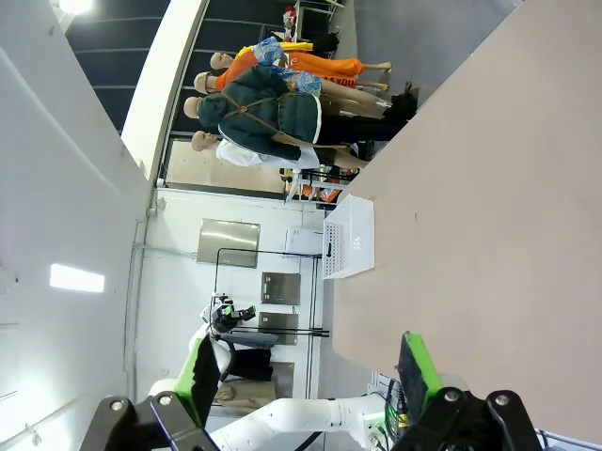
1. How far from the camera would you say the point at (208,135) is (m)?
~2.440 m
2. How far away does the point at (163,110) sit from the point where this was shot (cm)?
~399.3 cm
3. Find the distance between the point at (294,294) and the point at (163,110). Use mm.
~2937 mm
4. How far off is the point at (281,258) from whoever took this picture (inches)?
~168.9 in
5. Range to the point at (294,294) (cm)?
~423.4 cm
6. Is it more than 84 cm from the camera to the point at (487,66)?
no
